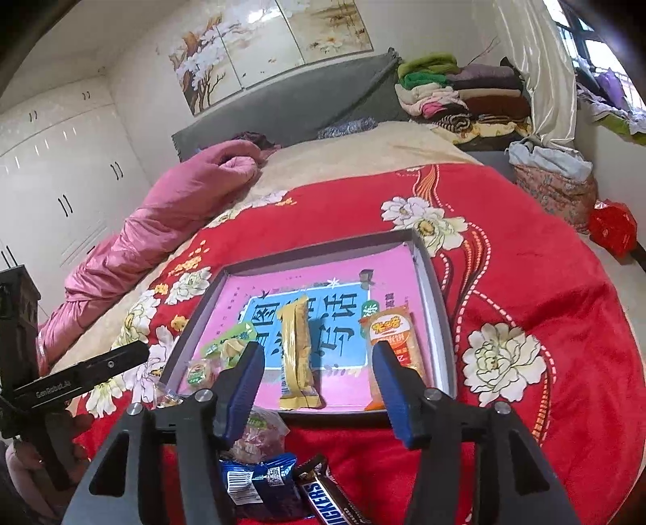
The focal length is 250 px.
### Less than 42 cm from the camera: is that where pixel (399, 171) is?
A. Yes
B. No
B. No

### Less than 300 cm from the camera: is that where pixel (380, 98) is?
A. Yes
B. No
A. Yes

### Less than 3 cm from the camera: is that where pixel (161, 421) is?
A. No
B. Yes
A. No

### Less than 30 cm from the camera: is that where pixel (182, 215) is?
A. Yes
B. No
B. No

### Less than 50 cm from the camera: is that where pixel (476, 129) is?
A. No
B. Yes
A. No

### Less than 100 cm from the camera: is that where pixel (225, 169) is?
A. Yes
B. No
A. Yes

